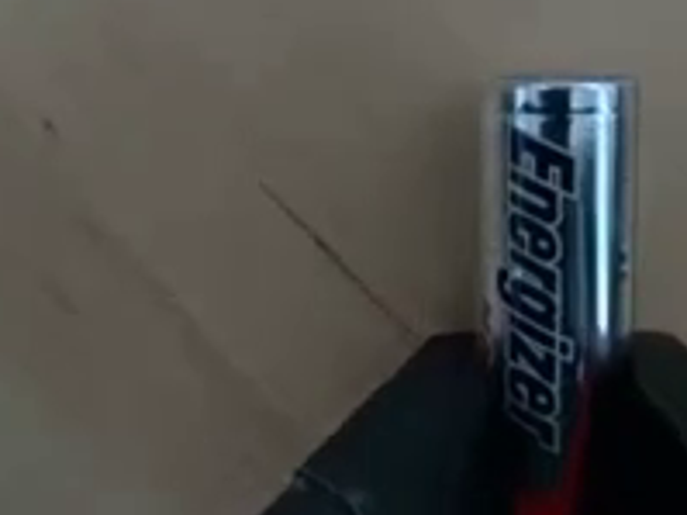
Length of the straight line joining the silver Energizer battery @ (560, 343) and the spot at pixel (219, 247)?
Options: 58 millimeters | 96 millimeters | 35 millimeters
35 millimeters
which one is more distant the spot at pixel (502, 1) or the spot at pixel (436, 437)
Options: the spot at pixel (436, 437) | the spot at pixel (502, 1)
the spot at pixel (502, 1)
Please tell me the depth of the spot at pixel (585, 285) as seen from the camera.
Options: 87 millimeters | 60 millimeters
87 millimeters
Estimate the camera's range to the silver Energizer battery @ (560, 343).
Options: 51 millimeters | 88 millimeters
88 millimeters
